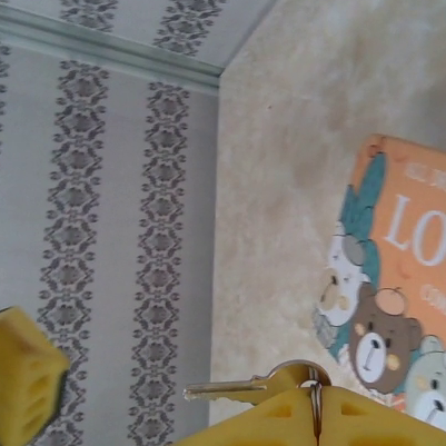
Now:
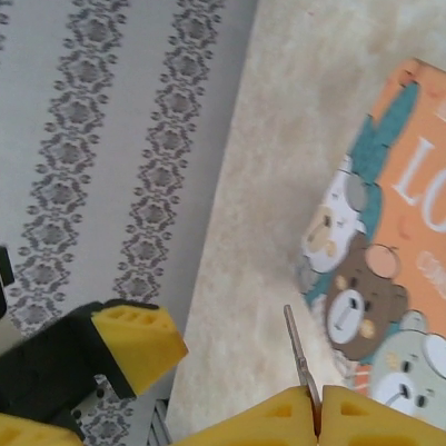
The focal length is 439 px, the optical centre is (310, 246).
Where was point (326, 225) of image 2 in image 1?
[334, 283]
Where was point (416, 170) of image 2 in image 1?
[400, 221]
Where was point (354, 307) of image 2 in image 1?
[376, 347]
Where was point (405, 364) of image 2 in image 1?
[433, 382]
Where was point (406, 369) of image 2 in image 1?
[435, 386]
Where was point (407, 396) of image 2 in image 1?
[442, 409]
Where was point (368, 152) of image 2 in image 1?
[356, 215]
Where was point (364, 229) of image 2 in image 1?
[368, 279]
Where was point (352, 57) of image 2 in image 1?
[316, 137]
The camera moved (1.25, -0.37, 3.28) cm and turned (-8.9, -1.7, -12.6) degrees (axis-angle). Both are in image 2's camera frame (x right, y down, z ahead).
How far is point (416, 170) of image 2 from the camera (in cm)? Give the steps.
Match in image 1: (400, 221)
Lens distortion: small
With the camera's turn undone = (400, 221) rotated by (8.9, 1.7, 12.6) degrees = (426, 174)
Parallax in x = 426 - 416 = 10 px
Pixels from centre = 426 - 310 = 116 px
Depth = (focal length * move right - pixels from centre * move ahead) / parallax = (439 * 1.25 - 116 * 3.28) / 10 = (548.75 - 380.48) / 10 = 168.27 / 10 = 16.8 cm
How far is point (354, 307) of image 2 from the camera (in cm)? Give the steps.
Match in image 1: (376, 347)
Lens distortion: small
With the camera's turn undone = (376, 347) rotated by (8.9, 1.7, 12.6) degrees = (372, 291)
Parallax in x = 372 - 354 = 18 px
Pixels from centre = 372 - 310 = 62 px
Depth = (focal length * move right - pixels from centre * move ahead) / parallax = (439 * 1.25 - 62 * 3.28) / 18 = (548.75 - 203.36) / 18 = 345.39 / 18 = 19.2 cm
